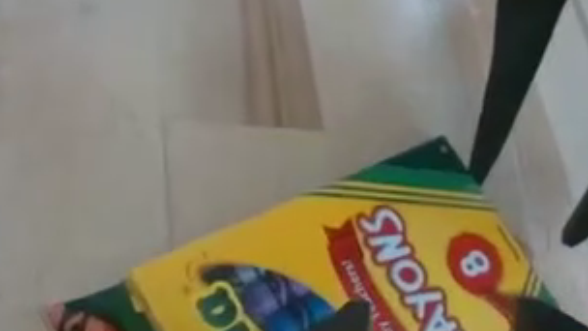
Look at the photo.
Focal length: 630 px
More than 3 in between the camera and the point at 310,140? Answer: yep
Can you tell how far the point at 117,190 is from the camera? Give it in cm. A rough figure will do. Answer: 15 cm
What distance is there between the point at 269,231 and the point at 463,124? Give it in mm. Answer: 86 mm
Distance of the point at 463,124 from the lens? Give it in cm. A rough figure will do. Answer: 20 cm
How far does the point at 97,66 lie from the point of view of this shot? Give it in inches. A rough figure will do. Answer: 6 in
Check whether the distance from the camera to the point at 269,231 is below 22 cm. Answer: yep
